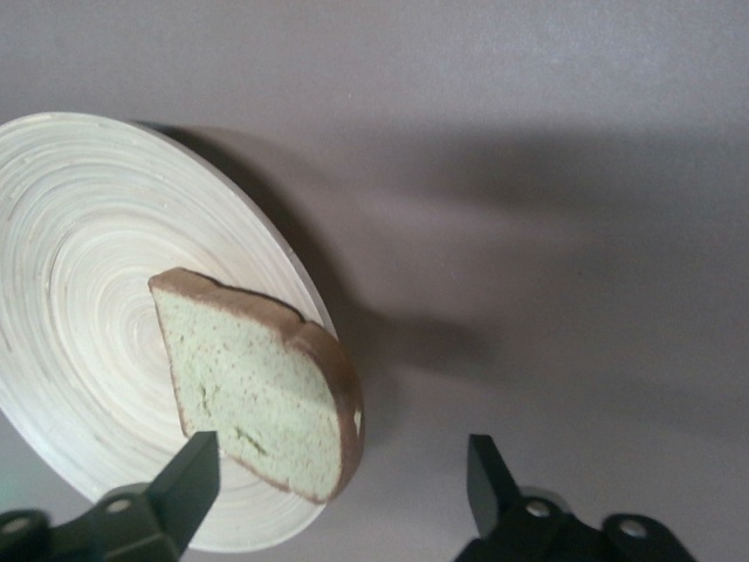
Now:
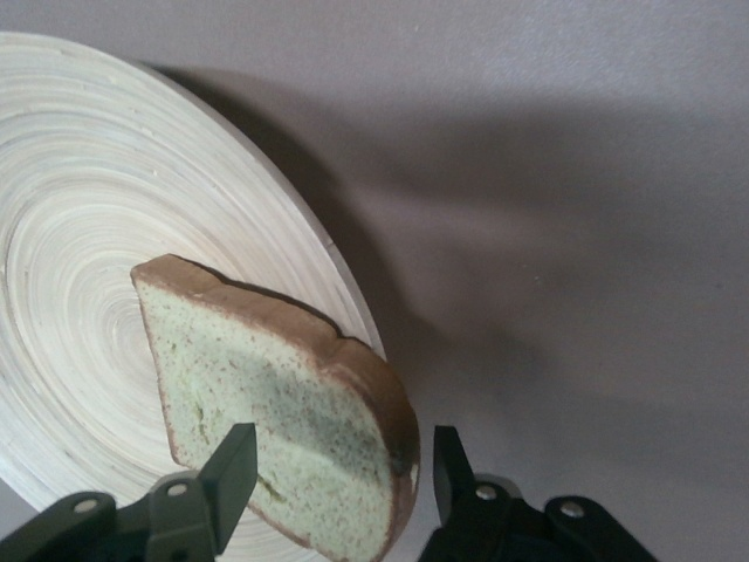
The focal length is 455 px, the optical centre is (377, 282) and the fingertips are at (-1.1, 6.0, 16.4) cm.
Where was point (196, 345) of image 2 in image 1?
[198, 335]
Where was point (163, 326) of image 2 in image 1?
[173, 322]
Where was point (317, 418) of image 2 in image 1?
[286, 381]
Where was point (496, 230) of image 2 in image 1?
[420, 237]
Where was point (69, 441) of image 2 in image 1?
[98, 428]
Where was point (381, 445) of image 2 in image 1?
[329, 395]
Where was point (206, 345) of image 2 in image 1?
[206, 334]
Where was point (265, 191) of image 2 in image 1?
[243, 217]
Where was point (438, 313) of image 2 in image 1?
[382, 304]
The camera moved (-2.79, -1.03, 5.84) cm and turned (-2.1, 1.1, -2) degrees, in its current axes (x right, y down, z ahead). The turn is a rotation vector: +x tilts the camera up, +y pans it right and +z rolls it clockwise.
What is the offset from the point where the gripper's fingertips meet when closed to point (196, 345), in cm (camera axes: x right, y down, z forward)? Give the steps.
In image 1: (198, 335)
Lens distortion: small
With the camera's turn undone = (198, 335) rotated by (2.1, -1.1, 2) degrees = (187, 312)
Disparity in y = 312 - 345 = -33 px
Pixels from centre = 312 - 282 = 30 px
Depth = (focal length × move down - pixels from centre × move ahead) / disparity = (455 × (-1.03) - 30 × 5.84) / (-33) = (-468.65 - 175.2) / (-33) = -643.85 / (-33) = 19.5 cm
Right of the camera = (x - centre x) × depth / focal length = (196 - 377) × 19.5 / 455 = -7.8 cm
Down from the camera = (y - centre y) × depth / focal length = (345 - 282) × 19.5 / 455 = 2.7 cm
Offset = (right, down, depth) - fingertips = (-7.8, 2.7, 19.5) - (-1.1, 6.0, 16.4) = (-6.7, -3.3, 3.1) cm
If I closed now, would that point be between the fingertips? no
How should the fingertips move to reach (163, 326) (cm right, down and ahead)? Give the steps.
In image 1: (173, 322)
Lens distortion: small
With the camera's turn undone = (173, 322) rotated by (2.1, -1.1, 2) degrees = (162, 298)
Disparity in y = 298 - 326 = -28 px
Pixels from centre = 298 - 282 = 16 px
Depth = (focal length × move down - pixels from centre × move ahead) / disparity = (455 × (-1.03) - 16 × 5.84) / (-28) = (-468.65 - 93.44) / (-28) = -562.09 / (-28) = 20.1 cm
Right of the camera = (x - centre x) × depth / focal length = (163 - 377) × 20.1 / 455 = -9.5 cm
Down from the camera = (y - centre y) × depth / focal length = (326 - 282) × 20.1 / 455 = 1.9 cm
Offset = (right, down, depth) - fingertips = (-9.5, 1.9, 20.1) - (-1.1, 6.0, 16.4) = (-8.4, -4.1, 3.7) cm
If I closed now, would that point be between the fingertips? no
